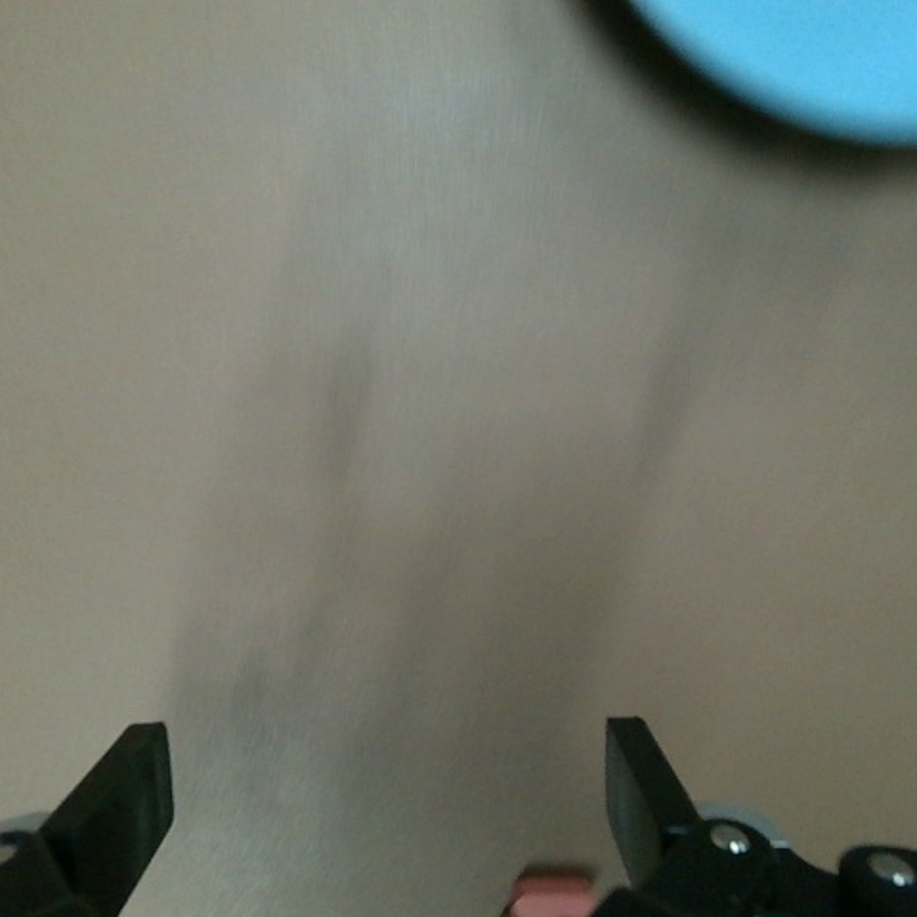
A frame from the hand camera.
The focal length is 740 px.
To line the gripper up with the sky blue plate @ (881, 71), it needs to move 130 mm right.
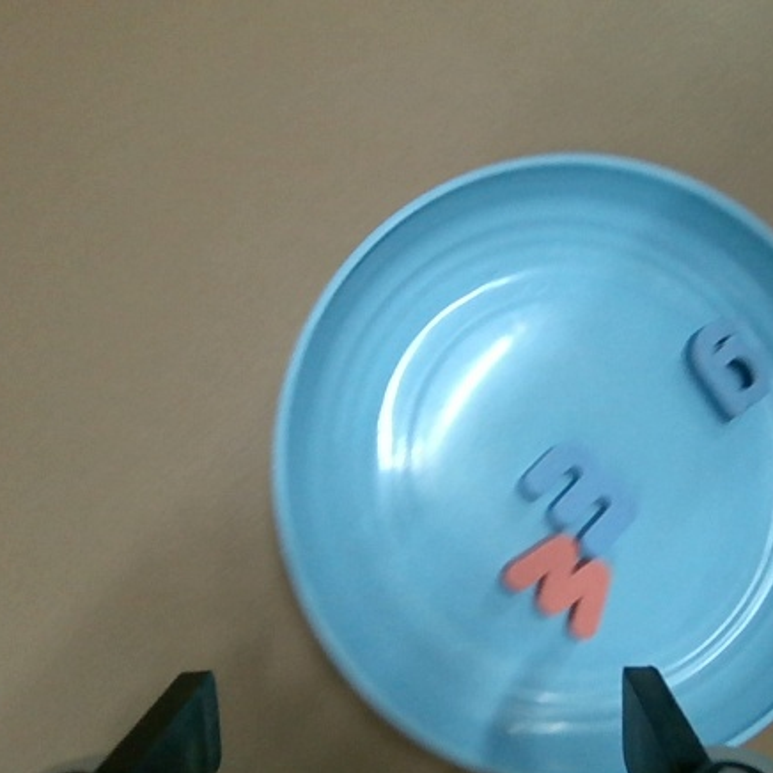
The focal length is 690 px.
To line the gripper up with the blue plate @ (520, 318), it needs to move 30 mm right.
